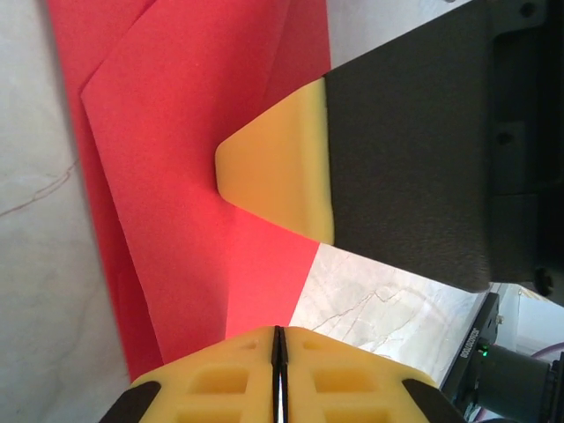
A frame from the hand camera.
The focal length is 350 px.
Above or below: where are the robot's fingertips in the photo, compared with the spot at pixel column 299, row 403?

The robot's fingertips appear above the spot at pixel column 299, row 403 in the photo.

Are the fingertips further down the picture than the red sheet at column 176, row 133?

Yes.

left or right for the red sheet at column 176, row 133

The answer is left.

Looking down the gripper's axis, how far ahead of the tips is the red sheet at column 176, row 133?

20 millimeters from the fingertips.

